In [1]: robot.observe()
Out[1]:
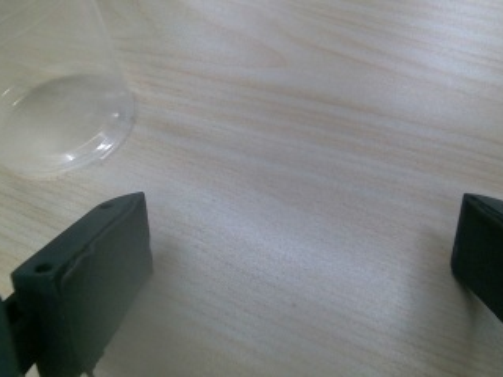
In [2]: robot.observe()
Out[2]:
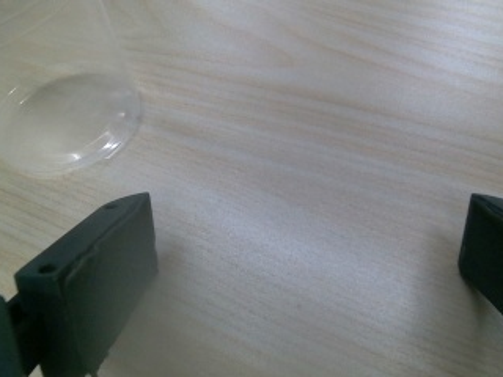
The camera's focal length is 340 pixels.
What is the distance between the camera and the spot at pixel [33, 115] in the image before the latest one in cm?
About 13.1 cm.

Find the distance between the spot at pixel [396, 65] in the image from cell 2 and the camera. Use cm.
About 13.3 cm.

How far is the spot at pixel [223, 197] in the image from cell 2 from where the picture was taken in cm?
About 11.1 cm.

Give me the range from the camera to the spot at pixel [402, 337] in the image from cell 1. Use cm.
About 8.8 cm.

